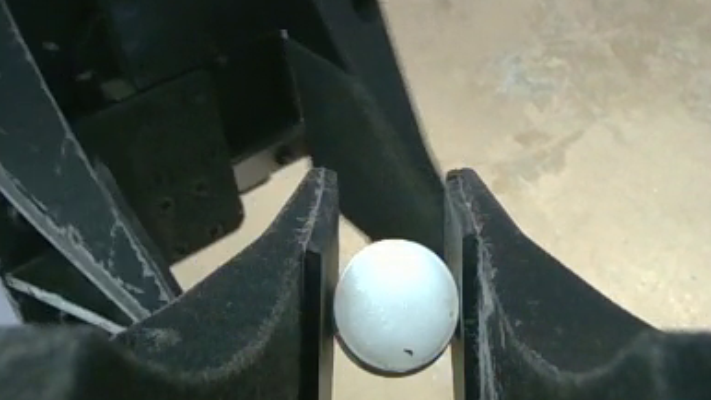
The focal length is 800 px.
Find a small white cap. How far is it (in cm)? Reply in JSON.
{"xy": [396, 292], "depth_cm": 11.1}
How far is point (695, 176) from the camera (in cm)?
47.3
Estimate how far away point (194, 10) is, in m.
0.18
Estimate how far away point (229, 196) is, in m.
0.21
